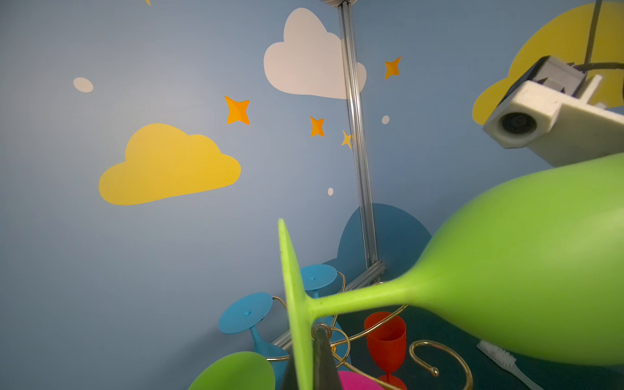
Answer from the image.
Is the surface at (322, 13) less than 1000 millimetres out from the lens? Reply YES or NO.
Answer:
YES
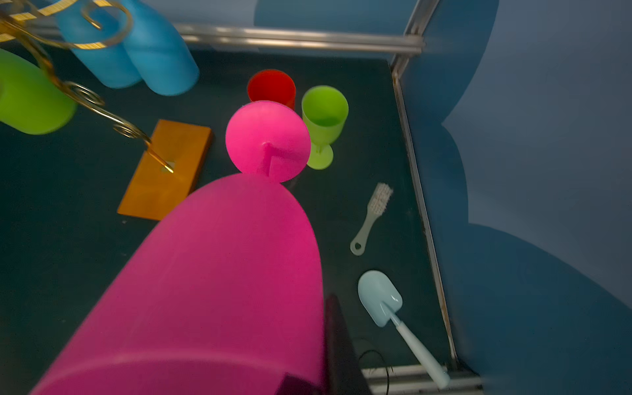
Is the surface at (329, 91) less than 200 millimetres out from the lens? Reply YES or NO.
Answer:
NO
